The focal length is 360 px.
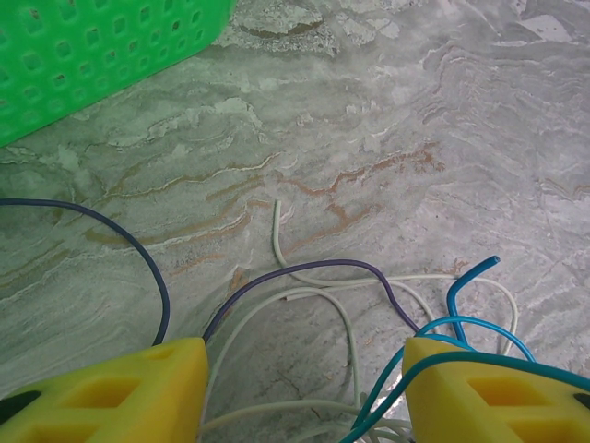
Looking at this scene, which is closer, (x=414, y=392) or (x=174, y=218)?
(x=414, y=392)

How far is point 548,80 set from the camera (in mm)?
196

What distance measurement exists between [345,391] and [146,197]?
0.093 m

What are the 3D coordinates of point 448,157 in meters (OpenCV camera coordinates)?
(0.067, -0.029, 0.162)

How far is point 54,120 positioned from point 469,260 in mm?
159

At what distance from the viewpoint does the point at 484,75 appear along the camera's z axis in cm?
18.4

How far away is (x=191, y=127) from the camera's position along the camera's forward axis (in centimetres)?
13.4

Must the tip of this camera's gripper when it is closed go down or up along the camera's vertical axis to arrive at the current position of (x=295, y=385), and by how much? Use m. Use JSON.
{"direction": "down", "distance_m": 0.018}

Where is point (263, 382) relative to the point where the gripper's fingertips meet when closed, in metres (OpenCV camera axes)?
(-0.013, 0.016, 0.022)

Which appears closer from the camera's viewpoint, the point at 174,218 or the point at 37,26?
the point at 37,26

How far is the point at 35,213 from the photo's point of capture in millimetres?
112

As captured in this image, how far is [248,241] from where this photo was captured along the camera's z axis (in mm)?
127

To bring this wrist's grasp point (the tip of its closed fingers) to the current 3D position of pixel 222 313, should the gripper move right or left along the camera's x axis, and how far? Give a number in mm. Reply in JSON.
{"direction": "left", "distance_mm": 26}

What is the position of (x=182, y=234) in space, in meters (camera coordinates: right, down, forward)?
(-0.039, 0.004, 0.122)

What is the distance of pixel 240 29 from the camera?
6.00 inches

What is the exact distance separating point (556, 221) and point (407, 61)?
0.103 m

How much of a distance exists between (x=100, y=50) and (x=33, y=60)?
17 millimetres

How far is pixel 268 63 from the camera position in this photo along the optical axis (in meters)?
0.151

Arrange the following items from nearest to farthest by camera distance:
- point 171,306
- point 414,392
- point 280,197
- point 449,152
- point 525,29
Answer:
1. point 414,392
2. point 171,306
3. point 280,197
4. point 449,152
5. point 525,29

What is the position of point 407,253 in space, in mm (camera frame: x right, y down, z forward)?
(42, 12, 142)

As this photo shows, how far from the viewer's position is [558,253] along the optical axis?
0.162m

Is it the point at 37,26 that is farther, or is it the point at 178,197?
the point at 178,197

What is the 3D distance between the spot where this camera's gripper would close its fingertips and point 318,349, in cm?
3.1

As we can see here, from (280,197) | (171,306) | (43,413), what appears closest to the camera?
(43,413)

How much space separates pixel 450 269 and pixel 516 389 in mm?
79

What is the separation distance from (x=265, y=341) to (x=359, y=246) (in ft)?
0.162

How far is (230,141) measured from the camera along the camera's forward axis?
0.136 meters
